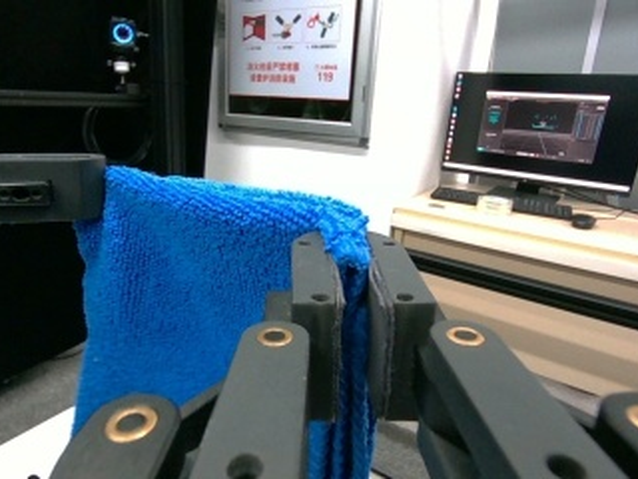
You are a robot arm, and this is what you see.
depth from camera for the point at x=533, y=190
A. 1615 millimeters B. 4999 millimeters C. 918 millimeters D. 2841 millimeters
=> A
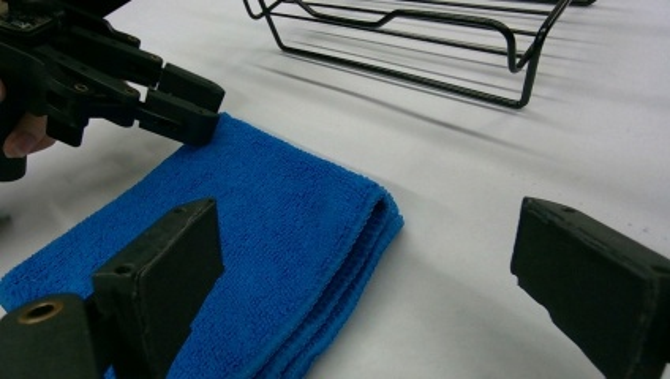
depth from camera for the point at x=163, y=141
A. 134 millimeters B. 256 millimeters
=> B
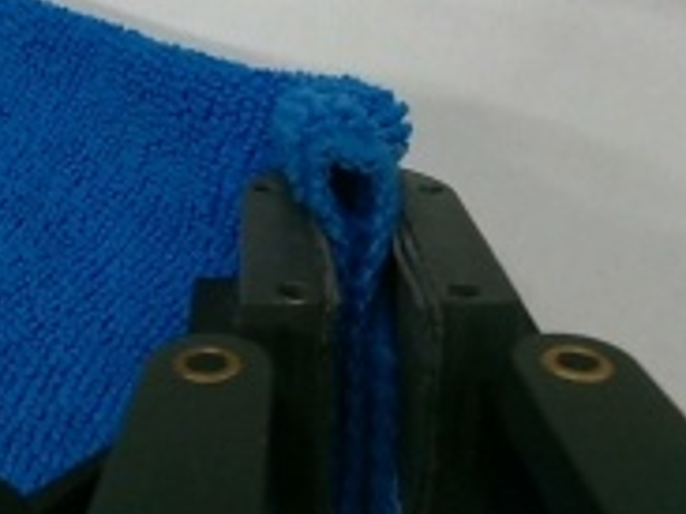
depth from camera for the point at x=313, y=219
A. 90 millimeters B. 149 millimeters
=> A
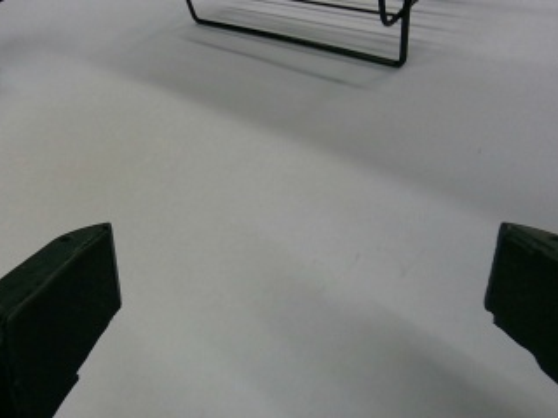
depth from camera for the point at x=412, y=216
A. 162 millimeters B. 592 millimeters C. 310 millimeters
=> A
